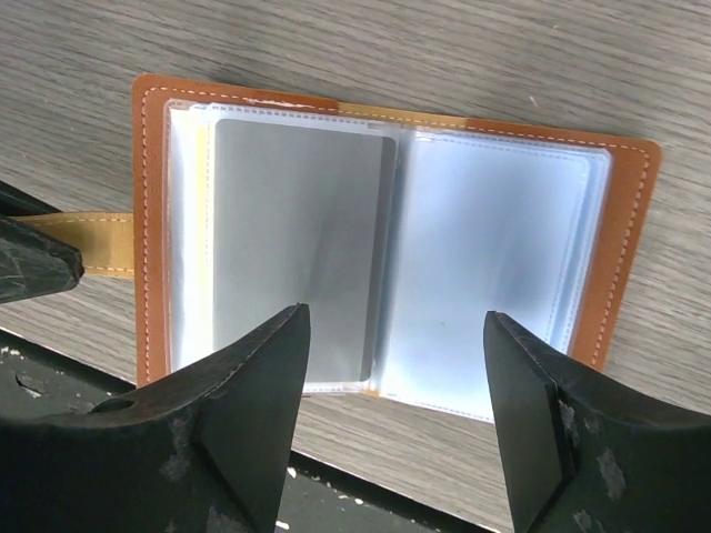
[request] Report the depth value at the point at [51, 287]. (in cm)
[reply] About 14.2 cm.
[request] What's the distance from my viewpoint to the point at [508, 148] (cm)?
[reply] Depth: 14.2 cm.
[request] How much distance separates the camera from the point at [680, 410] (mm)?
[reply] Its depth is about 69 mm.
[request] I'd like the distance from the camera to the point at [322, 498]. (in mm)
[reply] It's about 206 mm away.
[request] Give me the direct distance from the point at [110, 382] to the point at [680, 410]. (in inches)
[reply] ~8.7 in
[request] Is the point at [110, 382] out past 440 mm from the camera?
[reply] No
